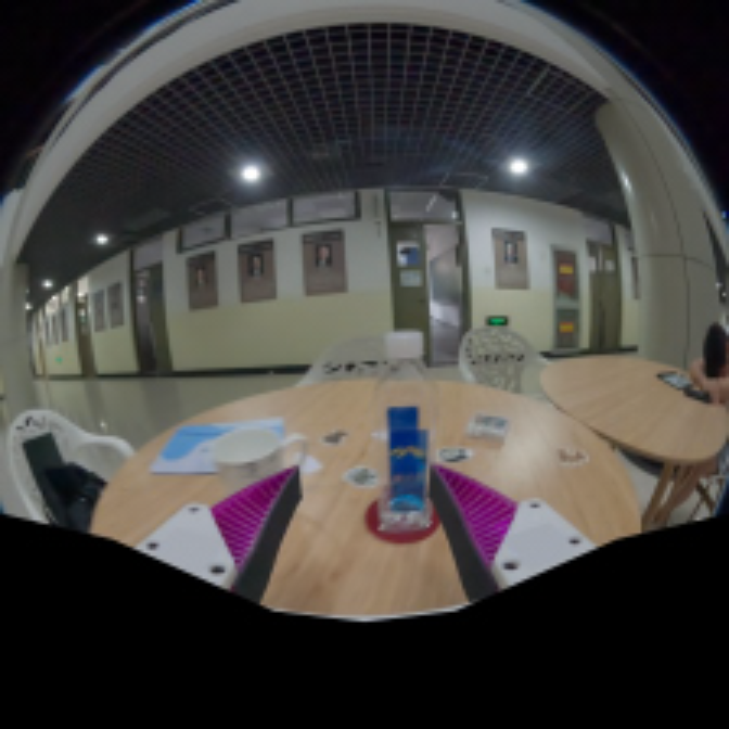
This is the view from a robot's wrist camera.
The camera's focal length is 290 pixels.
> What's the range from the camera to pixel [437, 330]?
Looks like 170.9 in.
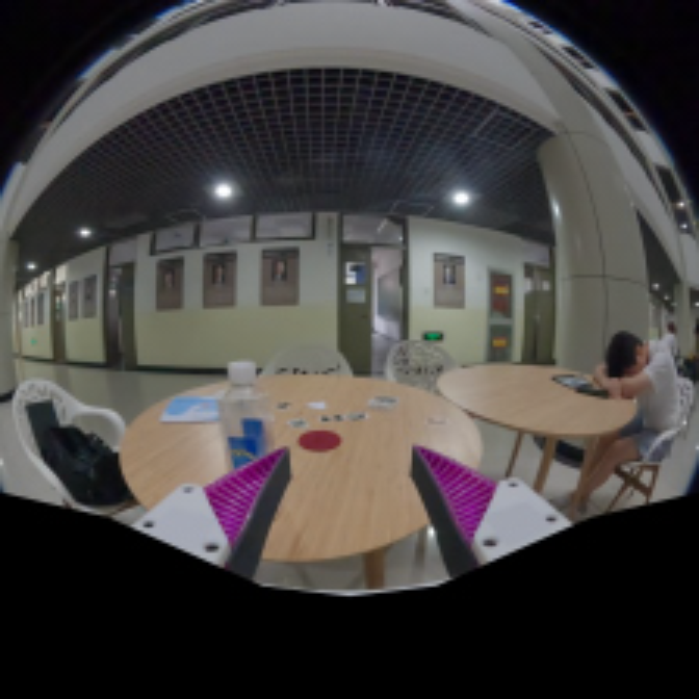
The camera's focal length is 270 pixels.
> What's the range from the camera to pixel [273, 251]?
Looks like 161.6 in.
